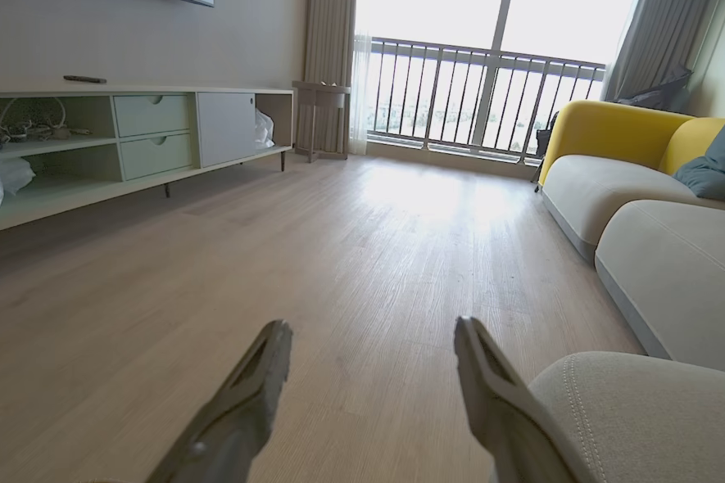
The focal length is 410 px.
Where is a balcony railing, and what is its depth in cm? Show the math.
Pixel: (465, 100)
Opposite edges: (477, 154), (489, 51)
Size in the image = √((489 − 477)² + (154 − 51)²) = 104 px
Real size ≈ 80.4 cm
Distance from the camera = focal length × real size / size in the image = 410 × 80.4 / 104 = 317.0 cm
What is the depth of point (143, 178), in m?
1.50
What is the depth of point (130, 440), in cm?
69.0
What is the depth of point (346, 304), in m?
1.18
